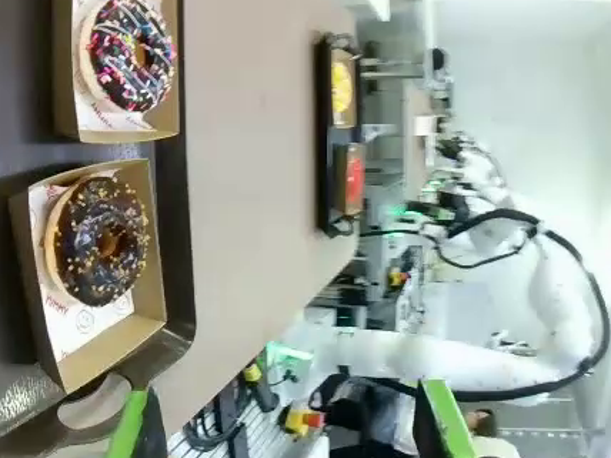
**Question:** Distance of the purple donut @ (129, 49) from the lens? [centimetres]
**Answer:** 35.1 cm

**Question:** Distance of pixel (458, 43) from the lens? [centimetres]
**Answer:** 423.3 cm

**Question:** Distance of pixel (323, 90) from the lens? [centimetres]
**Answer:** 90.5 cm

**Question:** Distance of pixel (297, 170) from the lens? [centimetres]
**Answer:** 83.9 cm

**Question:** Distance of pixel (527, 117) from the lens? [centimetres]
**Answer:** 429.7 cm

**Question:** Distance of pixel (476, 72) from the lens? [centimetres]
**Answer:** 428.6 cm

